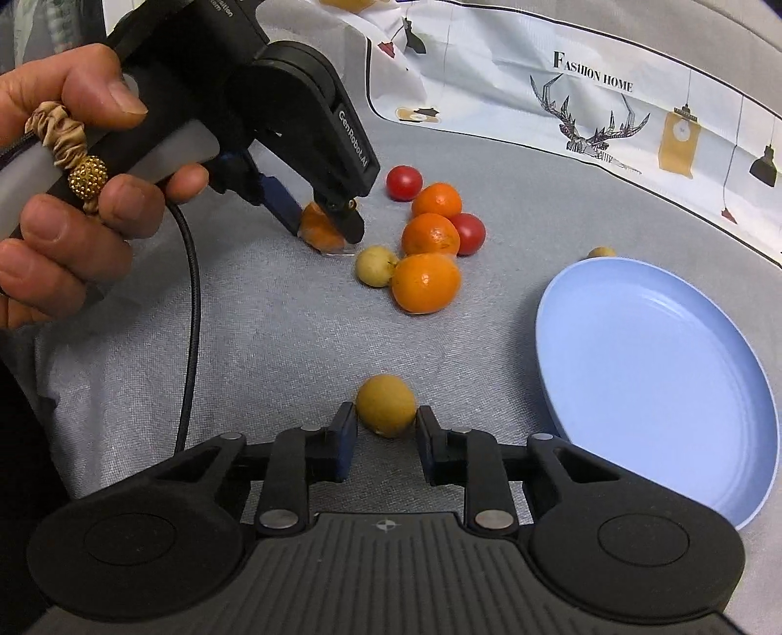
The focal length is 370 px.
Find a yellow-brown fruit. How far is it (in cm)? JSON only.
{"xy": [386, 404], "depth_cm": 13.6}
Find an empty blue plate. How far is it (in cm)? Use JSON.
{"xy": [655, 362], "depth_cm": 19.3}
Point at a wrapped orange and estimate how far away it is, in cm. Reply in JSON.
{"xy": [315, 227], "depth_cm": 23.9}
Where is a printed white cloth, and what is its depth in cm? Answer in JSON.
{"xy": [587, 98], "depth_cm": 39.9}
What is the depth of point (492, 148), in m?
0.386
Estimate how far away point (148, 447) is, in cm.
15.3
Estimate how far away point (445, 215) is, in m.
0.260
